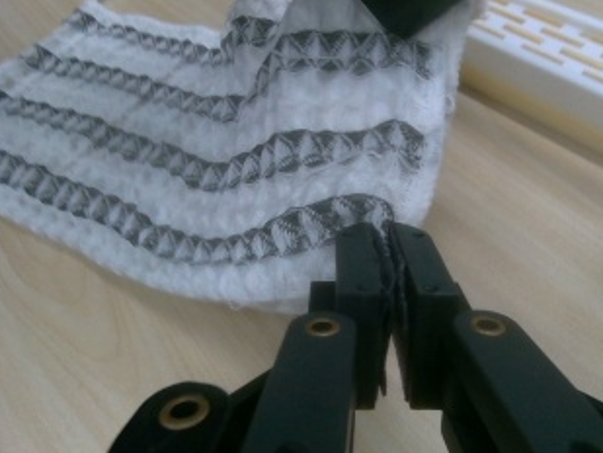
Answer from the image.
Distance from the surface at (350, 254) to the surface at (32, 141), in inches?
About 8.1 in.
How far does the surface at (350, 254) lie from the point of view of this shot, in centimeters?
I'd estimate 8.8 cm.
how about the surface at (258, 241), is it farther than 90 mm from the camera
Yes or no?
Yes
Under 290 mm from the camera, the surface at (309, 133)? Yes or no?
Yes
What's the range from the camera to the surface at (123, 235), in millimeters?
Approximately 182 mm.
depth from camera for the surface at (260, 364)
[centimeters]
About 14.5 cm.
